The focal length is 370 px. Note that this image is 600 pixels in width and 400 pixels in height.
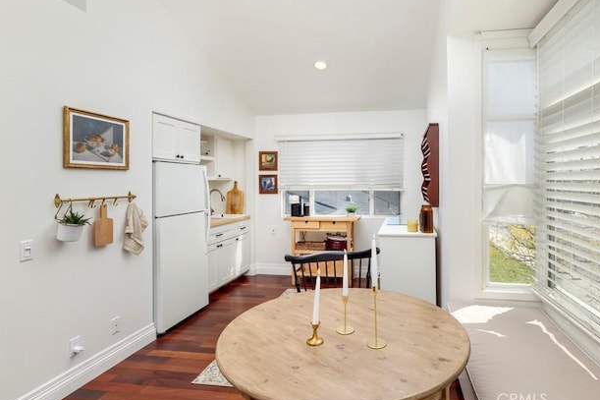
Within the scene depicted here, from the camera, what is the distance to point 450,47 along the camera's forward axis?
2661 millimetres

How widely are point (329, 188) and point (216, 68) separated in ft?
7.57

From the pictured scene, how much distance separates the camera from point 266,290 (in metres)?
4.83

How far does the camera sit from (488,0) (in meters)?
2.15

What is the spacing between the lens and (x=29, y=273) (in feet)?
7.23

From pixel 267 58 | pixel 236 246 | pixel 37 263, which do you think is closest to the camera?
pixel 37 263

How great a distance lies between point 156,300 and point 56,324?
1035 millimetres

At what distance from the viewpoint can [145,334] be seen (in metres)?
3.21

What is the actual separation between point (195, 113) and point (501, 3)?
293cm

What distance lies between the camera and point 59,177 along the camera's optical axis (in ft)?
7.85

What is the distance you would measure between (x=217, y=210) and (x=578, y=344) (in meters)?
4.56

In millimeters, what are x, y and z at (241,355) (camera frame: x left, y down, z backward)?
(213, 561, -1354)

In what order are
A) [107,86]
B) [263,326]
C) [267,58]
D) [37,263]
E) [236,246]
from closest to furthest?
1. [263,326]
2. [37,263]
3. [107,86]
4. [267,58]
5. [236,246]

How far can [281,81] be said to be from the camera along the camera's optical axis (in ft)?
15.5

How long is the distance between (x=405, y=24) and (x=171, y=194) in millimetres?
2767

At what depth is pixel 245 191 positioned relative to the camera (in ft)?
18.7

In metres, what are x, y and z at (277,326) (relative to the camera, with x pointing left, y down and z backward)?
(0.10, 0.54, -1.61)

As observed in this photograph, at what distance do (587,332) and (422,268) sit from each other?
1.46 m

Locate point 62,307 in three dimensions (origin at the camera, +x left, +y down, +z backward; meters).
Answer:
(1.54, 0.69, -2.42)

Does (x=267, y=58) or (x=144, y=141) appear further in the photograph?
(x=267, y=58)

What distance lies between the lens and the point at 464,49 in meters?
2.63

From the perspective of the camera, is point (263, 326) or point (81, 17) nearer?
point (263, 326)

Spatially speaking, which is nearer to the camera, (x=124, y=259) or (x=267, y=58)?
(x=124, y=259)
